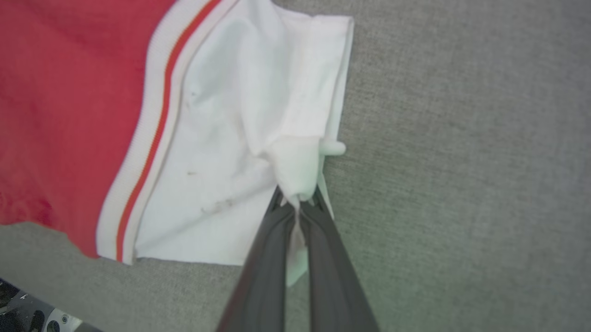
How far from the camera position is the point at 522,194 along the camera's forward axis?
100mm

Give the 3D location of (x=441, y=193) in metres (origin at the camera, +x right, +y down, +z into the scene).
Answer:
(0.068, 0.014, 0.102)

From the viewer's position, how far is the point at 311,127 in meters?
0.10

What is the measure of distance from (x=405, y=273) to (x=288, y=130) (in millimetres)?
85

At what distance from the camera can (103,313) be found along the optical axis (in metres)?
0.12

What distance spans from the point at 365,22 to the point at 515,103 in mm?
81

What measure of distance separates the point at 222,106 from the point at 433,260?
0.12 m

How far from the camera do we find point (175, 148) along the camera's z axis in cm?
10.9

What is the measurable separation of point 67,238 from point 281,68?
5.67 inches

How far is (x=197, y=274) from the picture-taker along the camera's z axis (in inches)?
4.30

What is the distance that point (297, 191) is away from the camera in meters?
0.09

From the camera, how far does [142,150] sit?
0.360 ft

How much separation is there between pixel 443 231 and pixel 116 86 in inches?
6.91

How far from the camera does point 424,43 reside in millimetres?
105

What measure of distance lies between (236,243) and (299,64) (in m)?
0.09

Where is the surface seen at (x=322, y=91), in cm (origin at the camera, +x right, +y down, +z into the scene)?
(1.3, -3.3, 10.1)

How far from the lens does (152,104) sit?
109 mm

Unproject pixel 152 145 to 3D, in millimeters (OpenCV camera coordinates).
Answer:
(-70, -9, 109)
